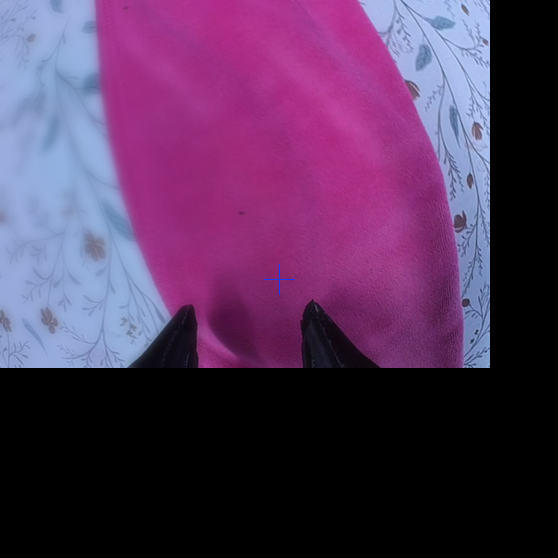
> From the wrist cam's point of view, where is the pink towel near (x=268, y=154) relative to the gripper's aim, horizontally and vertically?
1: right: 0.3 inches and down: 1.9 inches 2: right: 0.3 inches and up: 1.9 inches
2
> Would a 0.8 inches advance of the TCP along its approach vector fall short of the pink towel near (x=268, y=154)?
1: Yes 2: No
1
